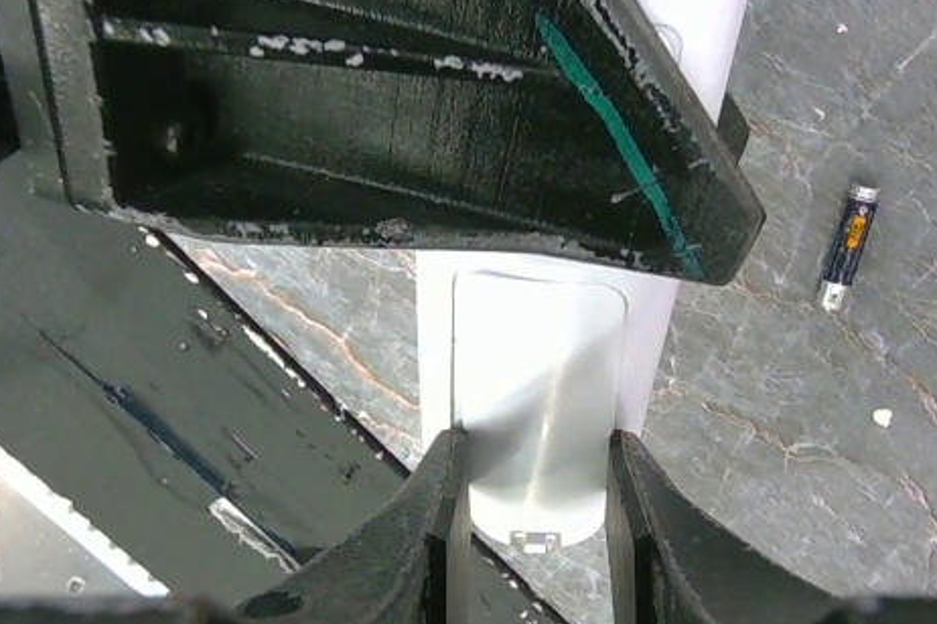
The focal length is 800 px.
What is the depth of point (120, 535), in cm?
32.8
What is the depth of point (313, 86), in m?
0.094
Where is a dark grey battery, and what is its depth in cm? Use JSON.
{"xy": [860, 213], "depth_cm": 25.8}
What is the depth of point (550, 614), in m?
0.328
